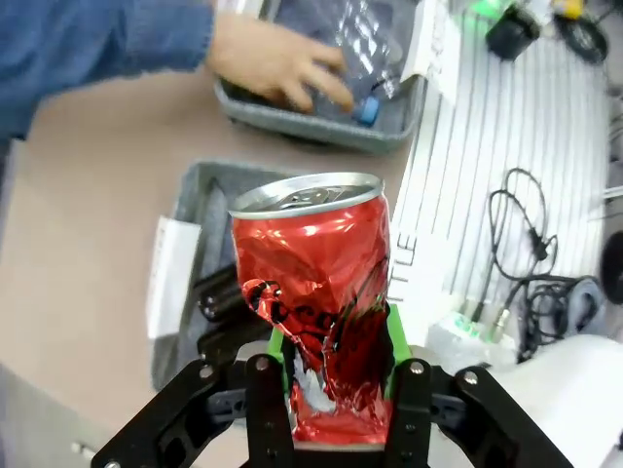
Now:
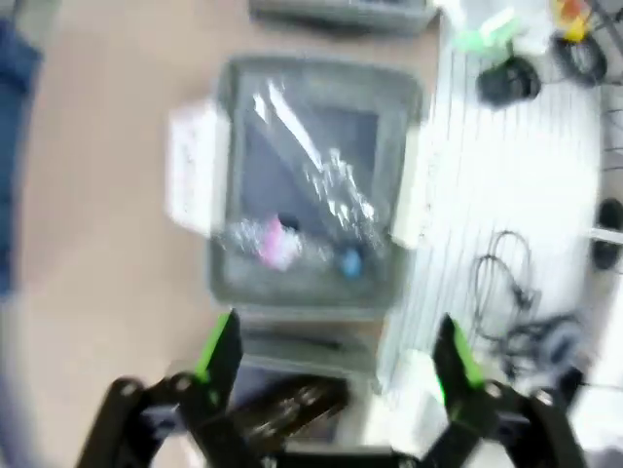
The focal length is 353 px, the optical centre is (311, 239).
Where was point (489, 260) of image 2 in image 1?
[502, 195]
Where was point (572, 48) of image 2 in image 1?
[572, 27]
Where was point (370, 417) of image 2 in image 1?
hidden
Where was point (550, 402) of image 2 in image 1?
on the gripper
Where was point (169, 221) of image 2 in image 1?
hidden
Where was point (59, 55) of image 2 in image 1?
out of view
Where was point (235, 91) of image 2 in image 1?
out of view
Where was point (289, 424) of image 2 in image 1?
hidden
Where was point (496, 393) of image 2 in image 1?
on the gripper
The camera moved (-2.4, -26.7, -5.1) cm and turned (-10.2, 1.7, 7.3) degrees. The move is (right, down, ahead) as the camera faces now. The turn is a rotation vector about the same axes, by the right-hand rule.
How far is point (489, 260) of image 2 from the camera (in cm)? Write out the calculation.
In image 1: (502, 195)
Lens distortion: too large to triangulate
Depth ~ 61.7 cm
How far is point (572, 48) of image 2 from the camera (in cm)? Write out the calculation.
In image 1: (572, 27)
Lens distortion: too large to triangulate
Depth ~ 52.4 cm
